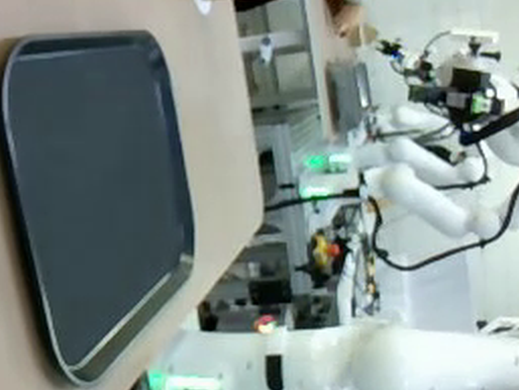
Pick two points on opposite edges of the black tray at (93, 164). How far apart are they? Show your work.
Real span ≈ 26.2 cm
Edge pixels: (71, 34), (125, 345)
Apparent span = √((125 - 71)² + (345 - 34)²) = 316 px
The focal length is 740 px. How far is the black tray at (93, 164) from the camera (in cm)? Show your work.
Depth = focal length · real span / apparent span = 740 · 26.2 / 316 = 61.4 cm
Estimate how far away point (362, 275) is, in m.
2.80
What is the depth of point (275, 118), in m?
2.75
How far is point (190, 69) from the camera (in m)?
0.90
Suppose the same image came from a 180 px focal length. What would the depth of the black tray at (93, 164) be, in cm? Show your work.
Depth = focal length · real span / apparent span = 180 · 26.2 / 316 = 14.9 cm
